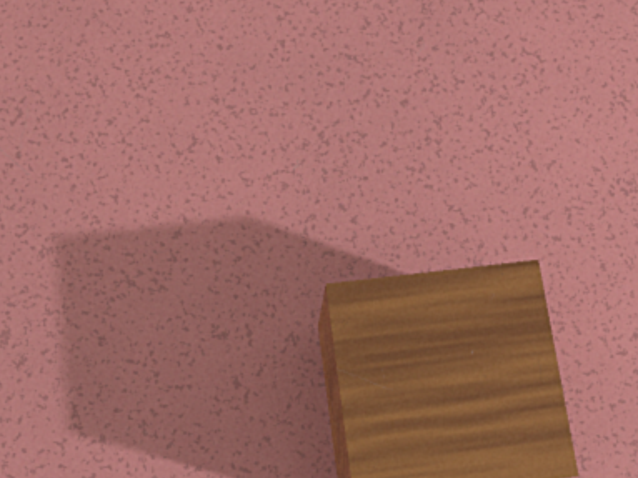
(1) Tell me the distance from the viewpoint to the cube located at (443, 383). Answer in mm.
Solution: Approx. 182 mm
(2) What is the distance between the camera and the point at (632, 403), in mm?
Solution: Approx. 227 mm
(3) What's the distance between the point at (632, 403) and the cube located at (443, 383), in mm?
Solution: Approx. 70 mm
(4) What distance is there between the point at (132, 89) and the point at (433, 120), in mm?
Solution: Approx. 79 mm
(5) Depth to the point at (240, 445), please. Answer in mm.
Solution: Approx. 220 mm
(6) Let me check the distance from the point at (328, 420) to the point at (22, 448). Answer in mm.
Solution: Approx. 72 mm
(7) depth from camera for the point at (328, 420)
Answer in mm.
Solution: Approx. 223 mm
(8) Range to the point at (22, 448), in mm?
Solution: Approx. 218 mm
